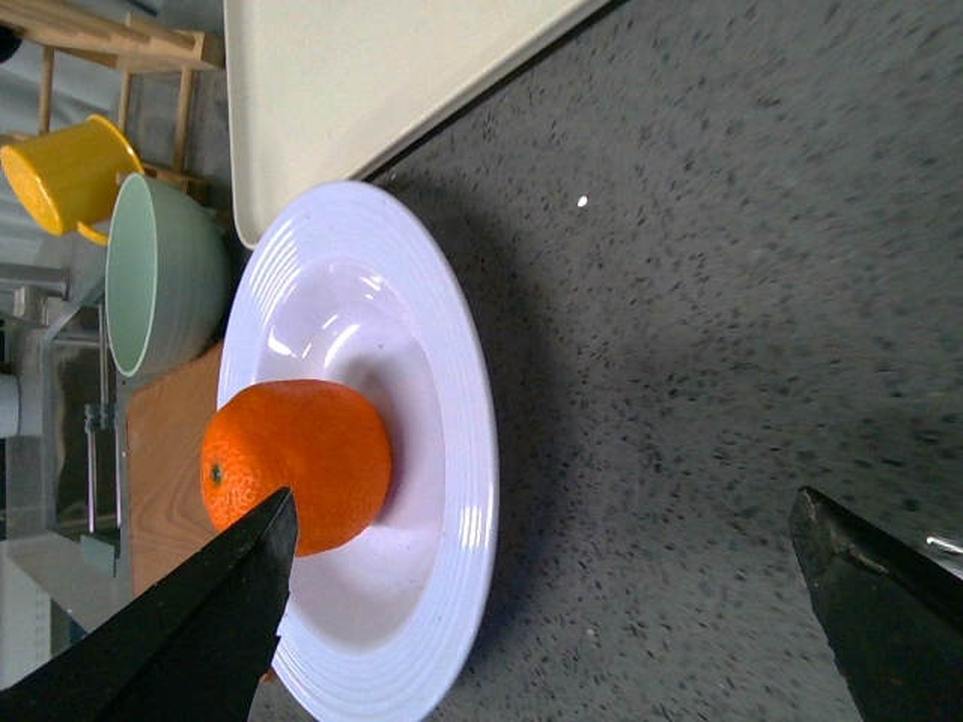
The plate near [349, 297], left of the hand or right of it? left
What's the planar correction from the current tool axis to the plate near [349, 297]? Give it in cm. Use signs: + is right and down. -6.6, 3.4
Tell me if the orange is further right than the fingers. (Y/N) N
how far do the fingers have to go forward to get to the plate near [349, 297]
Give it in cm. 16.6
